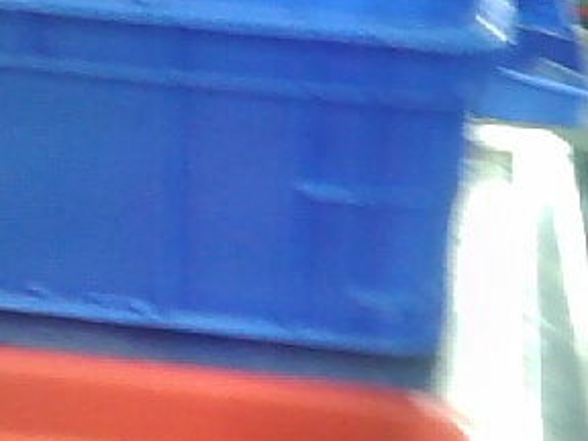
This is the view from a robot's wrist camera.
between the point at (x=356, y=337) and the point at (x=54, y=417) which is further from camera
the point at (x=356, y=337)
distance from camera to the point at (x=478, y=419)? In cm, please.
~45.1 cm
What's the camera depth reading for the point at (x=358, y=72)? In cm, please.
~45.3 cm
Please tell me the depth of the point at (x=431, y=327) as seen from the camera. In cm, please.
~49.7 cm
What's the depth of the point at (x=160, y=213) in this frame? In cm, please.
~50.1 cm
